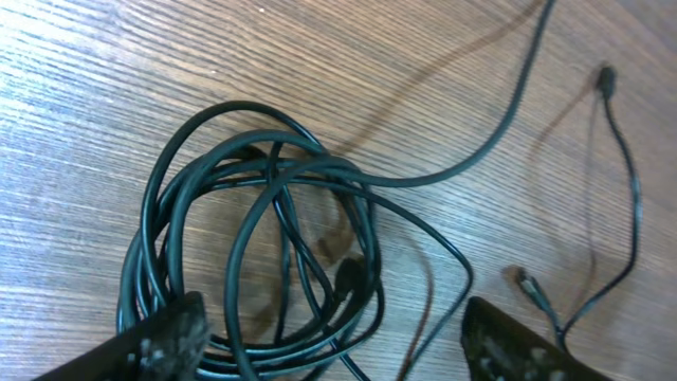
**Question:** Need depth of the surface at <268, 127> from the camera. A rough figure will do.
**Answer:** 15 centimetres

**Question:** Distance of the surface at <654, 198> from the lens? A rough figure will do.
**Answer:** 26 centimetres

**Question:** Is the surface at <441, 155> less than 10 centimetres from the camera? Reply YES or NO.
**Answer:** NO

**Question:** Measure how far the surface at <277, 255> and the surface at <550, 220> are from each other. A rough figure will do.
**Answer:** 18 centimetres

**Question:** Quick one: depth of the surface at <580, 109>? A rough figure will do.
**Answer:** 22 centimetres

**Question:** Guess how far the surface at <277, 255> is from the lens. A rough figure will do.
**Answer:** 16 centimetres

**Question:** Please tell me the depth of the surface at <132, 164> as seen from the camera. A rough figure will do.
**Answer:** 13 centimetres

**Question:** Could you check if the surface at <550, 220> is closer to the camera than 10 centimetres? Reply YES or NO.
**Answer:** NO

